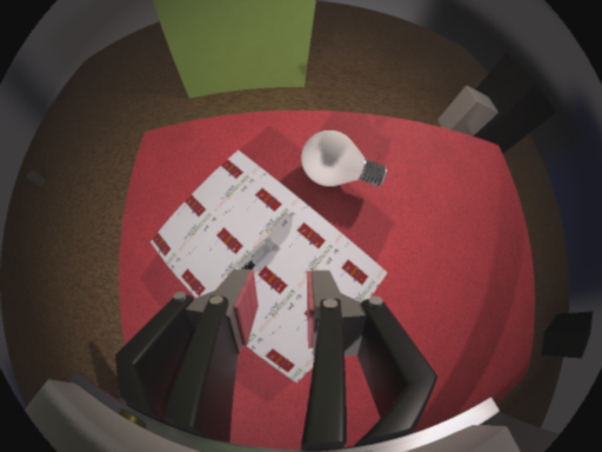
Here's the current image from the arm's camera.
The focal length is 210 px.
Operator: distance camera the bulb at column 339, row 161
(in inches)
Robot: Roughly 7.1 inches.
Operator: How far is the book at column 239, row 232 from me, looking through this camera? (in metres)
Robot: It's 0.178 metres away.
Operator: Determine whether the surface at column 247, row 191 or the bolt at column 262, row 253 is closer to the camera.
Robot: The bolt at column 262, row 253 is closest.
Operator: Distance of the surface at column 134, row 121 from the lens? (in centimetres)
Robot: Looks like 112.7 centimetres.
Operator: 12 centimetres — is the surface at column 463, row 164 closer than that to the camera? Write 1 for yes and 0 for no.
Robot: 0
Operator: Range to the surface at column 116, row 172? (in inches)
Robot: It's 39.7 inches away.
